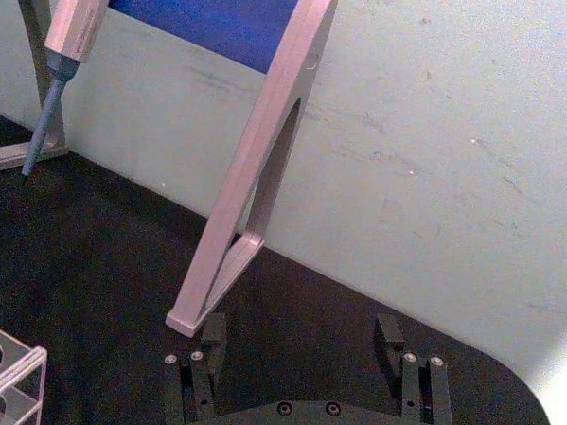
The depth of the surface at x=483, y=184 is 14.5 inches.
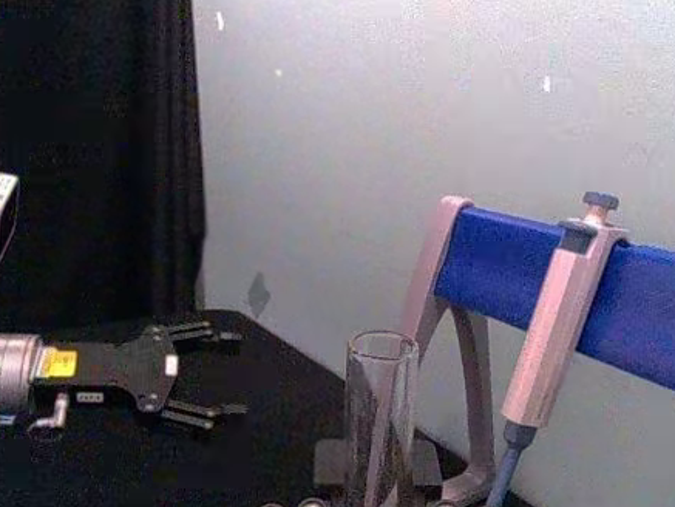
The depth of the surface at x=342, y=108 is 28.4 inches.
